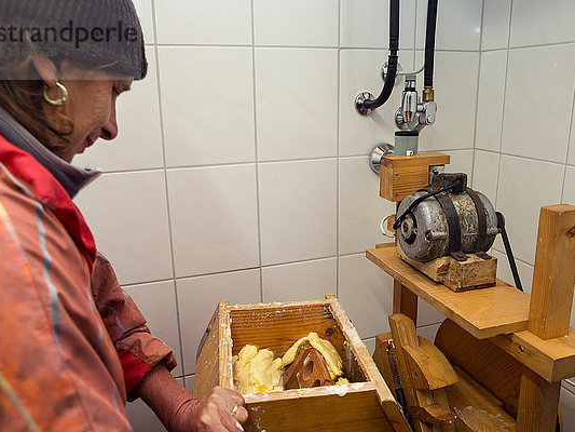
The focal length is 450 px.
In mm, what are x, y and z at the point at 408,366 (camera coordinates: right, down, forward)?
(263, 328, 967)

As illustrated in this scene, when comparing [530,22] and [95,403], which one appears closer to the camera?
[95,403]

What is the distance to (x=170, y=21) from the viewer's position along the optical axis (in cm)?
112

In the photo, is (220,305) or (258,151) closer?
(220,305)

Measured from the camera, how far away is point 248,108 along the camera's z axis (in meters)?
1.23

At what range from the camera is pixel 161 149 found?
3.87 ft

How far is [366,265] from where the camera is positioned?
56.9 inches

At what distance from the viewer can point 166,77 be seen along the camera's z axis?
114 cm

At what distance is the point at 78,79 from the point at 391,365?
0.91 metres

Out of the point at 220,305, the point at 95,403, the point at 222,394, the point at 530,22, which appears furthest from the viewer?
the point at 530,22

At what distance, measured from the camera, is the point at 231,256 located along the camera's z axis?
131 centimetres

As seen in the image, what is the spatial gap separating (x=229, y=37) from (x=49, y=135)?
77 cm

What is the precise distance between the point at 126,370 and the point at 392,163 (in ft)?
2.31

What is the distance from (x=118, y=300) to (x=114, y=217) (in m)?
0.43

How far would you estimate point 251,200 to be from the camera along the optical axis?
129 cm

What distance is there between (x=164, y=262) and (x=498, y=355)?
0.87 m

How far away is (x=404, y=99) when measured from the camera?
1.19 metres

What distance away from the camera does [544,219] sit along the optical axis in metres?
0.75

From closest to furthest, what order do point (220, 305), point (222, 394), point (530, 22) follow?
point (222, 394) → point (220, 305) → point (530, 22)

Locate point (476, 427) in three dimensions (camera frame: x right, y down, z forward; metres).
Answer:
(0.39, 0.43, 0.91)

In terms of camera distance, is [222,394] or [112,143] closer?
[222,394]

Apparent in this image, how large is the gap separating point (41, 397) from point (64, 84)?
31 centimetres

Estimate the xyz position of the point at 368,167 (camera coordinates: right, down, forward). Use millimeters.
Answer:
(249, -148, 1370)
